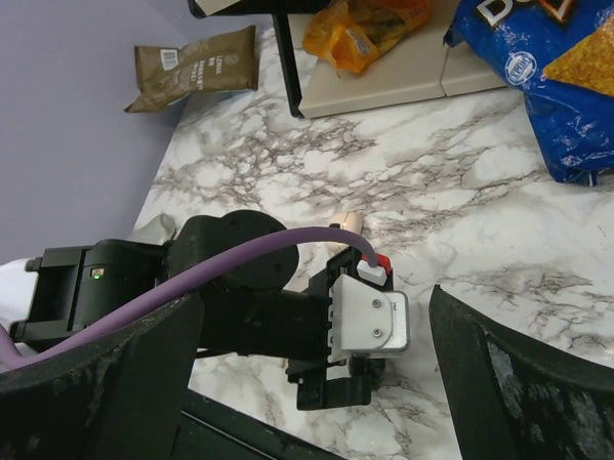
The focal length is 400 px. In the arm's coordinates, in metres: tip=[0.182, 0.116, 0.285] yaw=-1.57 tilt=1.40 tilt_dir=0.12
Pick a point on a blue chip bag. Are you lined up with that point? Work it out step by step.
Blue chip bag: at (579, 56)
Where the gripper would land, going straight down: (498, 392)
Offset right in the image ≈ 0.139 m
Offset up in the image ≈ 0.259 m
Image right, in the arm's axes = (cos(yaw), sin(yaw)) = (cos(-1.57), sin(-1.57)) = (0.001, -1.000)
Image up, in the arm's axes = (-sin(yaw), cos(yaw)) = (1.000, 0.001)
Move = offset right * image right + offset up * image up = 0.139 * (0.001, -1.000) + 0.259 * (1.000, 0.001) = (0.259, -0.139) m
Target = tip + move = (0.182, 0.116) + (0.259, -0.139) = (0.441, -0.023) m
Length of the move = sqrt(0.259^2 + (-0.139)^2) = 0.294 m
Lined up (within 0.02 m)? 0.294 >= 0.02, so no
